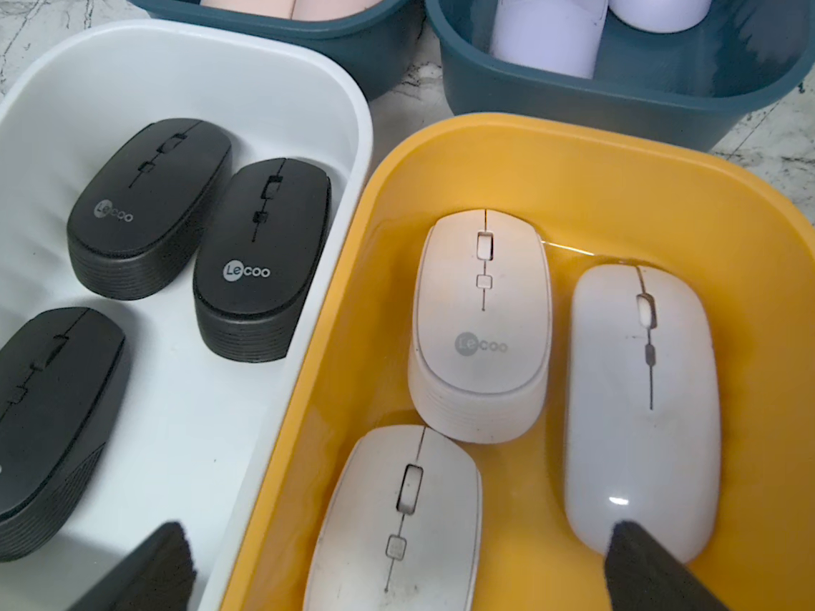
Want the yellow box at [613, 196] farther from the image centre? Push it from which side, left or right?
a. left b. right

a. left

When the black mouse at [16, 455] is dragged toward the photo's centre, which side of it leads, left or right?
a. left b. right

b. right

